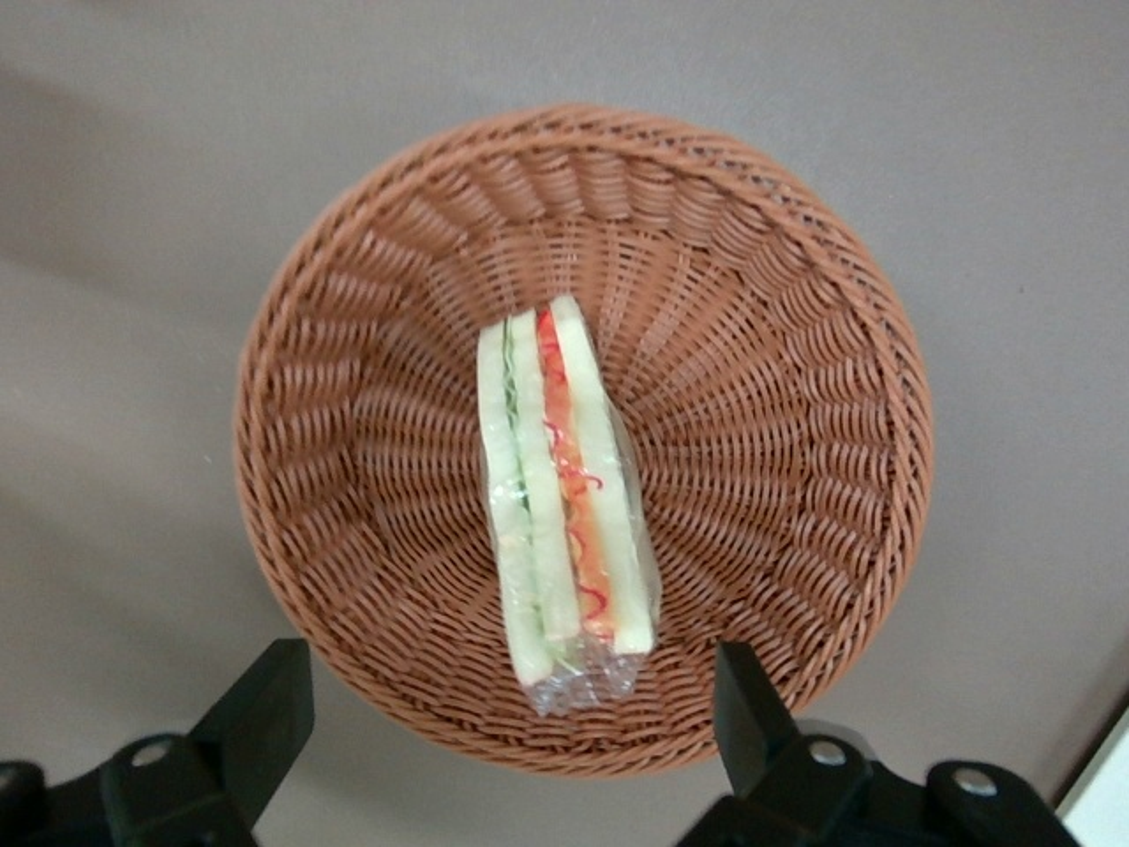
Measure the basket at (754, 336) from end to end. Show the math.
Actual span ≈ 28.7 cm
Endpoints: (237, 441), (930, 441)
Span in pixels = 930 − 237 = 693 px
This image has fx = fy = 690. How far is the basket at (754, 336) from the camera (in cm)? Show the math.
Depth = focal length × actual span / span in pixels = 690 × 28.7 / 693 = 28.6 cm
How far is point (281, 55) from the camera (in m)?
0.304
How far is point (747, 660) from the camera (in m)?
0.136
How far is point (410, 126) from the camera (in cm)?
30.8
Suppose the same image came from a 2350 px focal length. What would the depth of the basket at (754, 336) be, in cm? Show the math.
Depth = focal length × actual span / span in pixels = 2350 × 28.7 / 693 = 97.3 cm
